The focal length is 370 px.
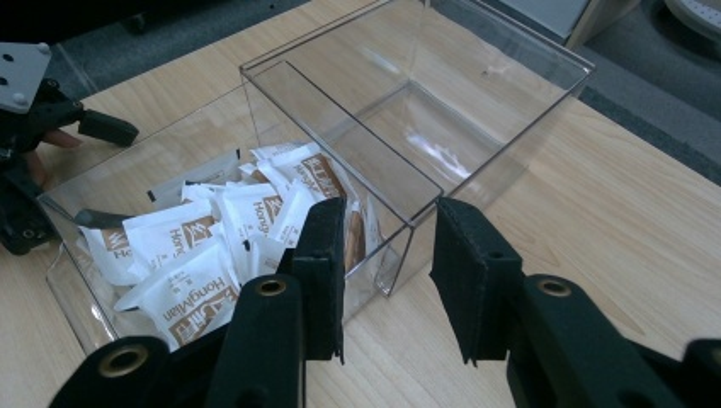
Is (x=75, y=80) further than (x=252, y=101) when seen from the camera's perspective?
Yes

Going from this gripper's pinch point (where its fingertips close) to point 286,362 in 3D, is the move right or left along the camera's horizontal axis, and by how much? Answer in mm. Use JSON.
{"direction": "left", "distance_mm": 19}

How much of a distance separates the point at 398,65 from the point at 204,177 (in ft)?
0.723

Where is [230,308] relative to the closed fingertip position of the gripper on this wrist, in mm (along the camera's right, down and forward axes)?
(-77, 46, 82)

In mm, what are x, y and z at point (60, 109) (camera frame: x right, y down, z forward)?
(-226, -72, 277)

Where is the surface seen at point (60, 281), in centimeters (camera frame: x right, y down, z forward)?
(-14.2, 3.6, 17.4)

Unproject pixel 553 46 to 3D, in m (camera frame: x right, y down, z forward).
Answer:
(0.140, -0.114, 0.264)

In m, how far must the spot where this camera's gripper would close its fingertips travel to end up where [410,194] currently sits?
0.098

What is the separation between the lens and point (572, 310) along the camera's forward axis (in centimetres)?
6.2

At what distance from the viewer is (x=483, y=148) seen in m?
0.350

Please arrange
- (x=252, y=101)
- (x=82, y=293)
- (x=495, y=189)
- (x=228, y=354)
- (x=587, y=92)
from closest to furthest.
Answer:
(x=228, y=354)
(x=82, y=293)
(x=252, y=101)
(x=495, y=189)
(x=587, y=92)

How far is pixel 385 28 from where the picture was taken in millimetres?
312

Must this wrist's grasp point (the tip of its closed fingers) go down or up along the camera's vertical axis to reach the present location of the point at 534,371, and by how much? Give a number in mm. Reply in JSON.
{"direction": "down", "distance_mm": 22}

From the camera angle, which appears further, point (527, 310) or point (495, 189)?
point (495, 189)

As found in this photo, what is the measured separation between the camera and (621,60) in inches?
54.22

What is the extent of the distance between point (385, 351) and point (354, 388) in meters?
0.031

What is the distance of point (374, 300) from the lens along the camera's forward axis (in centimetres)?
27.0

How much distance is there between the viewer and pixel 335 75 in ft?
1.014

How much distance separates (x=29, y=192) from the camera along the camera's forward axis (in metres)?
0.229

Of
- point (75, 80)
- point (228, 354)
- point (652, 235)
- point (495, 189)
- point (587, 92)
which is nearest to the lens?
point (228, 354)

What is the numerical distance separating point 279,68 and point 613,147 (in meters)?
0.327

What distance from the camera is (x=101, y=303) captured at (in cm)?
17.0

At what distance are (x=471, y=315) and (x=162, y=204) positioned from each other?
0.752 feet

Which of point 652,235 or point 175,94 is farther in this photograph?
point 175,94

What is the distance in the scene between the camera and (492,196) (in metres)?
0.299

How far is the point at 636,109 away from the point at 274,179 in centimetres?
144.6
